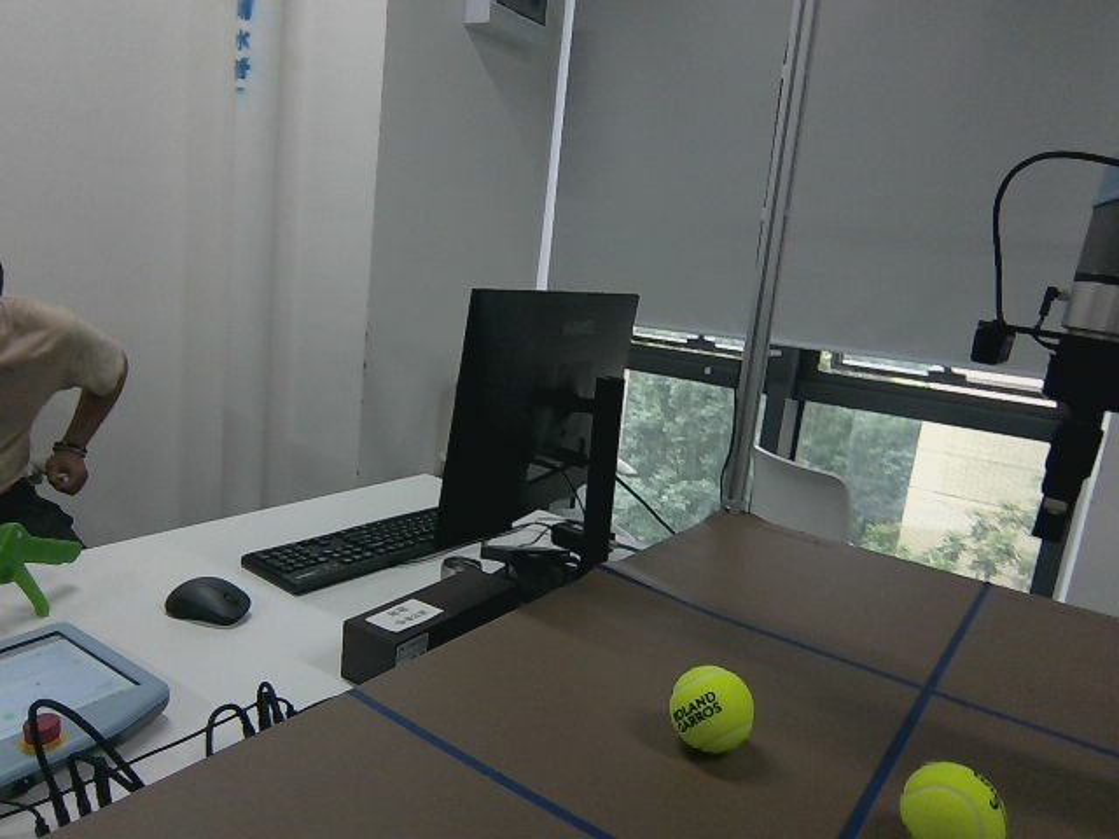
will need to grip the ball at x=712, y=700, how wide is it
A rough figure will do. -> 68 millimetres
